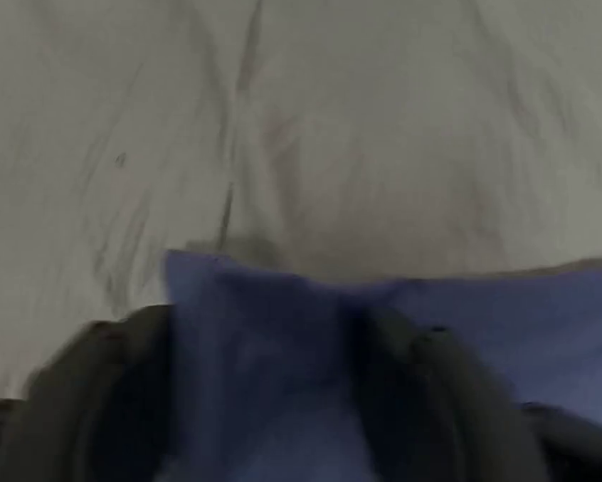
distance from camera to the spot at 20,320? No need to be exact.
Approximately 10 cm.
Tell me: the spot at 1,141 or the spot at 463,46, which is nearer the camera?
The spot at 1,141 is nearer.
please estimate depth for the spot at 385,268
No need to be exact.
I'd say 11 cm.
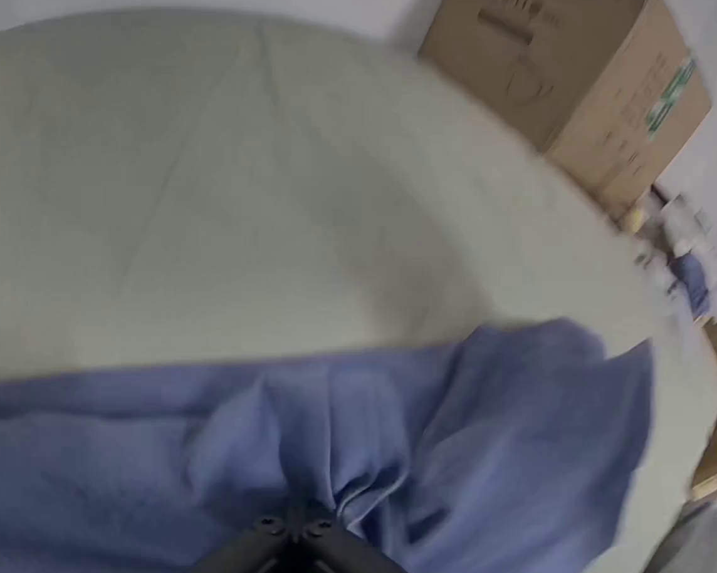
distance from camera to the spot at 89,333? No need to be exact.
Approximately 12 cm.
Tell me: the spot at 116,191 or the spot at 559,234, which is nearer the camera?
The spot at 116,191 is nearer.
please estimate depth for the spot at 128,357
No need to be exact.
I'd say 12 cm.
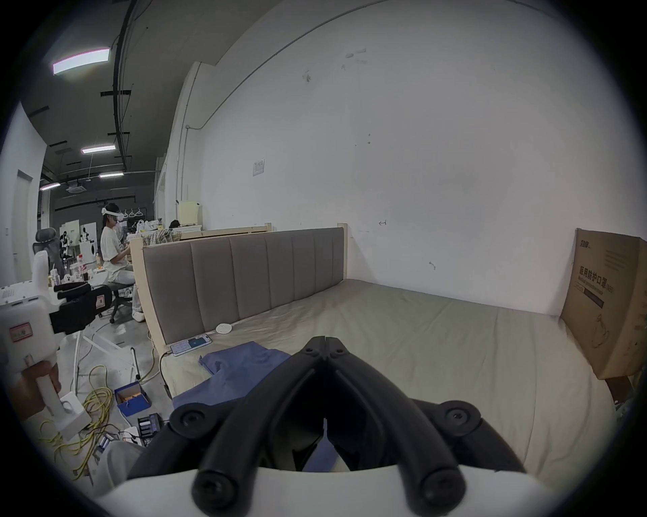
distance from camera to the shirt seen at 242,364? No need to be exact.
Approximately 46 cm.
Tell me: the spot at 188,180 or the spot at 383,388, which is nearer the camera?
The spot at 383,388 is nearer.
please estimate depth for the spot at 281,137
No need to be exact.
I'd say 159 cm.
